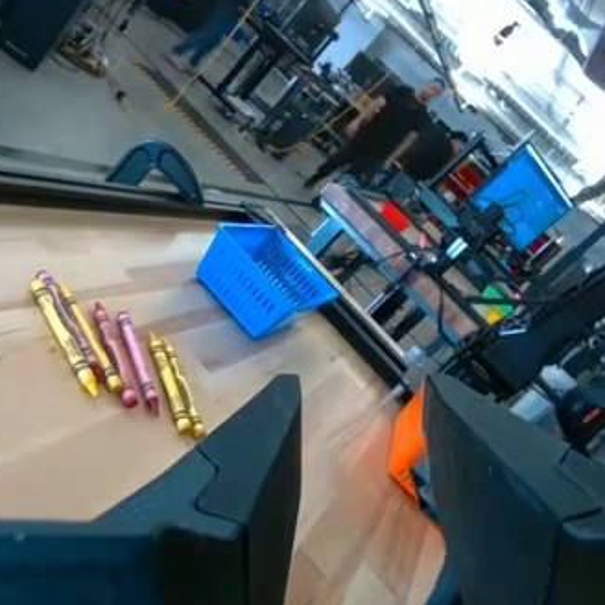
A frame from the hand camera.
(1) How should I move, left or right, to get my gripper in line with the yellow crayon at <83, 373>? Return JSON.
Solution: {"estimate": "left"}
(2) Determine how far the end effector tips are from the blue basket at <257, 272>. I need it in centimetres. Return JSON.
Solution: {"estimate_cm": 44.5}
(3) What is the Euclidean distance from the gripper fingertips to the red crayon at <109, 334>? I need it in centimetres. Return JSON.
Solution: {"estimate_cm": 32.3}
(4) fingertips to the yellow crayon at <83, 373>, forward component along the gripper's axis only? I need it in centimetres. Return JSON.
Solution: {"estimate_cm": 22.0}
